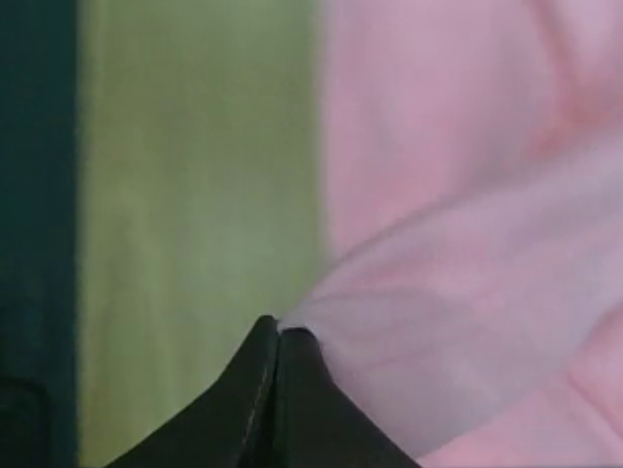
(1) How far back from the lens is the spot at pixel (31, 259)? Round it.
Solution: Around 30 centimeters.
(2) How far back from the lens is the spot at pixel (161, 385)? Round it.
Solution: Around 30 centimeters.
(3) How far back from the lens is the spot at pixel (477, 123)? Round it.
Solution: Around 27 centimeters.
